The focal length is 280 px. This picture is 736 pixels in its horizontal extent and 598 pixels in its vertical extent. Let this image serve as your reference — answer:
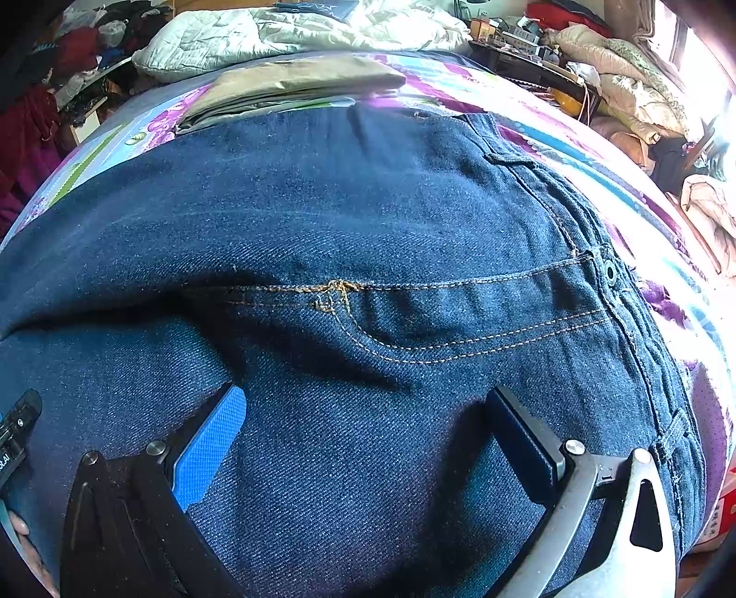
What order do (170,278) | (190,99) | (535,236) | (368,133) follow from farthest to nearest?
(190,99) > (368,133) > (535,236) > (170,278)

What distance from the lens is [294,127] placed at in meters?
0.216

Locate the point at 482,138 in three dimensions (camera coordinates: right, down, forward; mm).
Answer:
(111, -165, 224)

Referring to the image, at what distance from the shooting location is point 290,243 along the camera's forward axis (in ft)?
0.389

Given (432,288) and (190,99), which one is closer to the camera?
(432,288)

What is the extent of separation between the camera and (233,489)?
78 mm

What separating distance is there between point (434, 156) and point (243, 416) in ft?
0.702

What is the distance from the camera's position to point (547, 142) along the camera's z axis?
0.264m

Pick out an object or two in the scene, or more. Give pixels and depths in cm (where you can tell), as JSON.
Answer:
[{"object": "cluttered side table", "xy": [528, 55]}, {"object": "colourful striped bedsheet", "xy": [574, 152], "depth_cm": 26.1}, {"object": "pale quilt", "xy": [294, 32]}]

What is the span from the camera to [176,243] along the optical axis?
111 millimetres

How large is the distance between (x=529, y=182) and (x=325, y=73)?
0.318 m

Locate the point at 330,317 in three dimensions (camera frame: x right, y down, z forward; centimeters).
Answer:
(-1.4, 0.4, 10.9)

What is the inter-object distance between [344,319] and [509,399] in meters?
0.070

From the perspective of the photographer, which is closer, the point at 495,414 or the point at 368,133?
the point at 495,414

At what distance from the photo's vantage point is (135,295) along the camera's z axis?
103mm

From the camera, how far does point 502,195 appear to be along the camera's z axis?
0.172m

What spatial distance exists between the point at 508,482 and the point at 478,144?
25.6 cm

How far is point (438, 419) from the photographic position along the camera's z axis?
98mm
